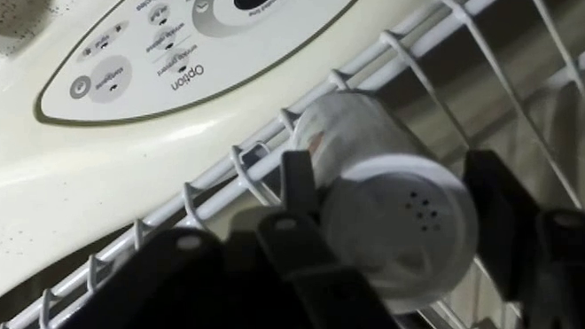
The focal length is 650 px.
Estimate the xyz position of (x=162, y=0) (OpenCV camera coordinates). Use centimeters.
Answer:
(-9.2, -11.6, 44.8)

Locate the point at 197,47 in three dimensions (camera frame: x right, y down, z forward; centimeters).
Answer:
(-6.3, -7.7, 42.2)

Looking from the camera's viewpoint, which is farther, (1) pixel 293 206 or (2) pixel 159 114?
(2) pixel 159 114

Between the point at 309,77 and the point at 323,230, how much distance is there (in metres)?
0.25

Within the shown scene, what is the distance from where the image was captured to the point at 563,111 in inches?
22.56

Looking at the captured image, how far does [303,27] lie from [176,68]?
0.09 m

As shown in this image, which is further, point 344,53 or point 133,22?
point 133,22

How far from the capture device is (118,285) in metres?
0.11

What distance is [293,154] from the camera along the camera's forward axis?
0.530 ft

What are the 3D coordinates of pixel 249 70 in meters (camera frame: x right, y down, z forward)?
(-0.027, -0.059, 0.403)

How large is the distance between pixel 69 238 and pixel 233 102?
0.18 meters

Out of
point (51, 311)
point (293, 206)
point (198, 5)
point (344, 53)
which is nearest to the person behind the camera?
point (293, 206)

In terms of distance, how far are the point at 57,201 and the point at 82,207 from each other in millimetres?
18

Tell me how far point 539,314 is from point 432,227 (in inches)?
1.44

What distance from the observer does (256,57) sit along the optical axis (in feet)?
1.33

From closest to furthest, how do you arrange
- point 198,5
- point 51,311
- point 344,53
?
point 51,311 → point 344,53 → point 198,5

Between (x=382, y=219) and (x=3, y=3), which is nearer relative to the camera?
(x=382, y=219)

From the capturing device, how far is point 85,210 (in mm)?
465

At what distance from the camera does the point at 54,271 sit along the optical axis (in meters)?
0.56

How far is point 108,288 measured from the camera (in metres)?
0.11

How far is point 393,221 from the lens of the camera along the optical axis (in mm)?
156

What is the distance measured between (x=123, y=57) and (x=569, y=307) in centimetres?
39.1

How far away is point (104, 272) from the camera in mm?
266
